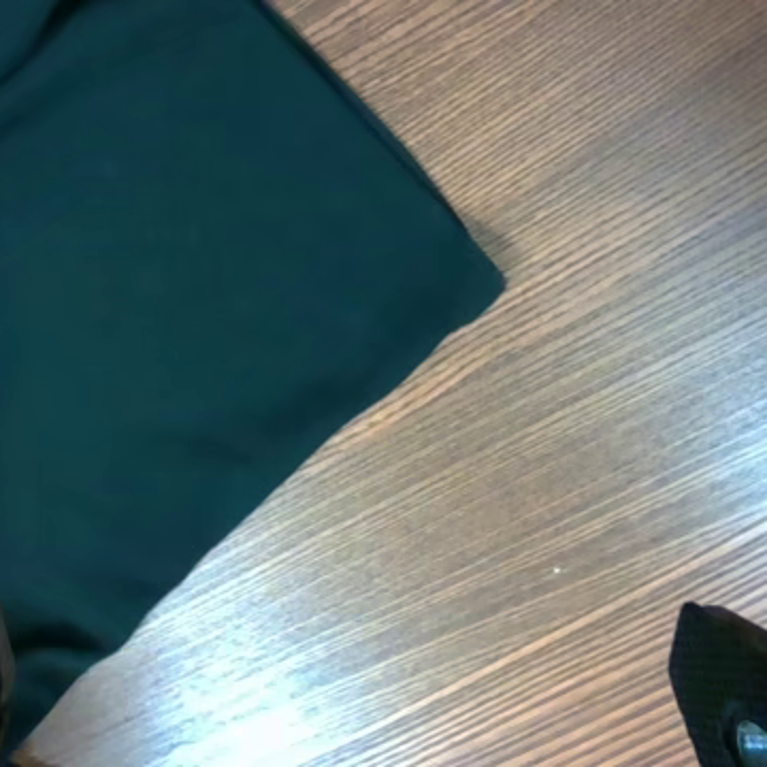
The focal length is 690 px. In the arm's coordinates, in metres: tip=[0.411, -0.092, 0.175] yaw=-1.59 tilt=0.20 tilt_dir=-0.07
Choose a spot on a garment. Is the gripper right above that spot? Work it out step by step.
Garment: pixel (79, 256)
Spot straight below the gripper: (354, 363)
Offset right in the picture ≈ -0.106 m
Offset up in the picture ≈ 0.041 m
Picture right, in the arm's axes = (cos(yaw), sin(yaw)) = (cos(-1.59), sin(-1.59)) = (-0.019, -1.000)
Picture up, in the arm's axes = (-sin(yaw), cos(yaw)) = (1.000, -0.019)
Move = offset right × picture right + offset up × picture up = -0.106 × (-0.019, -1.000) + 0.041 × (1.000, -0.019) = (0.043, 0.105) m
Goal = tip + move = (0.411, -0.092) + (0.043, 0.105) = (0.454, 0.013) m
Length of the move = √(0.043² + 0.105²) = 0.113 m
Lined up (within 0.02 m)? 0.113 ≥ 0.02, so no
